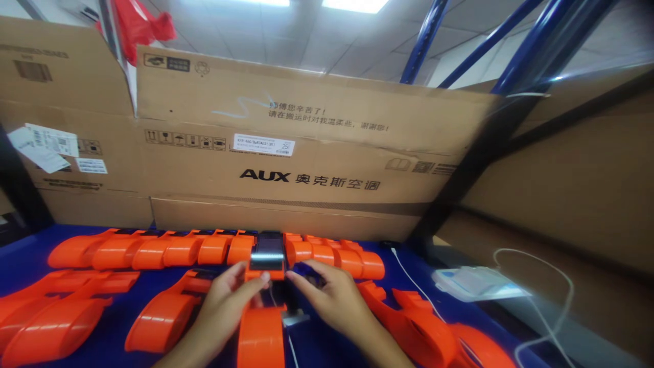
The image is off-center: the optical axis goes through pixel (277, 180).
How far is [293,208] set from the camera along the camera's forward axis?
49.8 centimetres

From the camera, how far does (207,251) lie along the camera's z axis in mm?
358

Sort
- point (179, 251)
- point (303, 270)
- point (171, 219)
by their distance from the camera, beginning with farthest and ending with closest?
point (171, 219), point (179, 251), point (303, 270)

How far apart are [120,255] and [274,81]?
58.4cm

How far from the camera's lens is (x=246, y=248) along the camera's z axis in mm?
375

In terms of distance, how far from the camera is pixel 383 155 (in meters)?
0.418

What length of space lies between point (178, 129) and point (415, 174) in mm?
622

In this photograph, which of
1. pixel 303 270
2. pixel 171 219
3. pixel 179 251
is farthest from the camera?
pixel 171 219

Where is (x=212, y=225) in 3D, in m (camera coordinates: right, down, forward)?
(-0.206, 0.188, 0.517)

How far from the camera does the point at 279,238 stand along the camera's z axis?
49.6cm

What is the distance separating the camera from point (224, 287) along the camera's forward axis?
0.236 meters

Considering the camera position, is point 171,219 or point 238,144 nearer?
point 238,144

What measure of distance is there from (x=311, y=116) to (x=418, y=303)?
1.764ft

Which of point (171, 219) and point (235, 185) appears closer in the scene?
point (235, 185)

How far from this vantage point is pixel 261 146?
0.395 meters

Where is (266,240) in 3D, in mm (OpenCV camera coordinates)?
(-33, 237, 491)

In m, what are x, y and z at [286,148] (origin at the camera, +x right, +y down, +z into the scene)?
(0.024, -0.104, 0.399)

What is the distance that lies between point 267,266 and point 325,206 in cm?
29.8

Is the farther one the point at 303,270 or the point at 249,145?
the point at 249,145

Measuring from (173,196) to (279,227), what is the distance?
13.52 inches

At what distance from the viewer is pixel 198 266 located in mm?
362

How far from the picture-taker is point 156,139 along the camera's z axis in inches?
14.87

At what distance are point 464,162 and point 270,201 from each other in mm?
543
